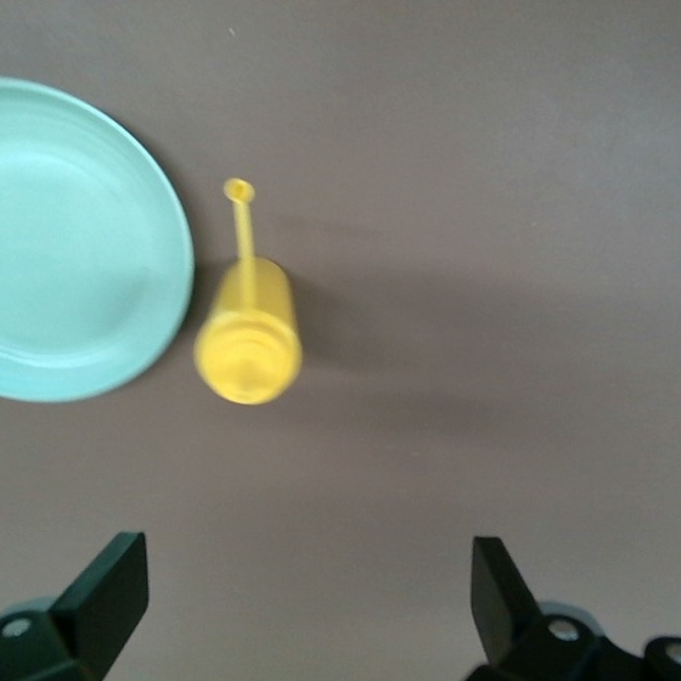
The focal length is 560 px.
1. Measured horizontally, which side edge of the photo is a shorter distance from the plate at column 40, row 243: left or right?
left
2. To slip past the plate at column 40, row 243 without contact, should the gripper travel along the right or left part of the frame?
right
